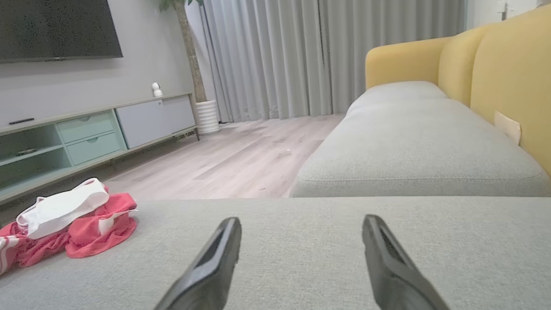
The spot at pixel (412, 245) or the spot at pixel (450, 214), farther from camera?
spot at pixel (450, 214)
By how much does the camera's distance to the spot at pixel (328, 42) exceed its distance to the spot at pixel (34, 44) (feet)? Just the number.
5.0
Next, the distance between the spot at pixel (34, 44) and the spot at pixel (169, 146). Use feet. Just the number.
4.5
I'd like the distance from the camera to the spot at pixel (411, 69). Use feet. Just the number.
8.7
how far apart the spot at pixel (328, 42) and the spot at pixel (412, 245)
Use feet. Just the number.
12.3
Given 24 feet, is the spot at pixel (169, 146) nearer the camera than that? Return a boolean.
True
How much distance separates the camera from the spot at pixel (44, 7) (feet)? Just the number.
7.5
